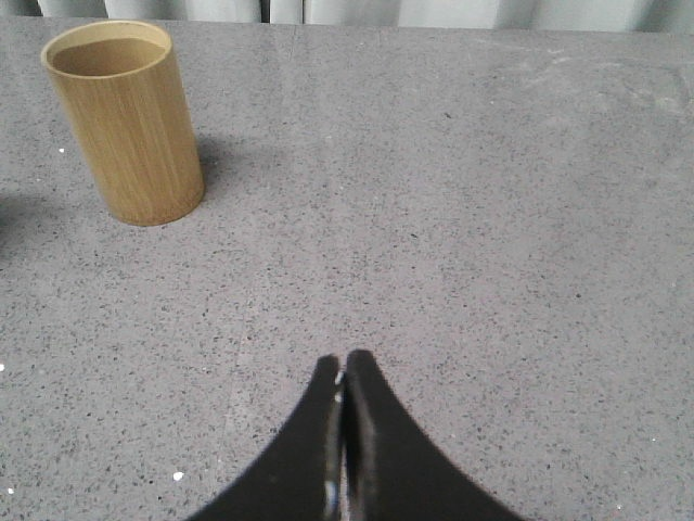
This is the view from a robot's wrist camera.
**Question:** Determine whether pixel (132, 75) or pixel (364, 155) is closer to the camera.
Options: pixel (132, 75) | pixel (364, 155)
**Answer:** pixel (132, 75)

**Question:** What's the z-distance of pixel (119, 151) from the camera?
Options: 14.3 in | 26.2 in | 47.9 in
**Answer:** 14.3 in

**Question:** Tell me the distance from the viewpoint to pixel (451, 124).
Options: 11.1 in | 20.8 in
**Answer:** 20.8 in

**Question:** Which is closer to the camera if you compare pixel (206, 238) and pixel (119, 80)?
Options: pixel (206, 238) | pixel (119, 80)
**Answer:** pixel (119, 80)

**Question:** what depth is pixel (551, 130) at
Options: 20.6 in | 10.9 in | 38.8 in
**Answer:** 20.6 in

**Question:** What is the distance between pixel (206, 238) and pixel (119, 151), measured point to point?
Options: 6.6 in | 3.5 in
**Answer:** 3.5 in

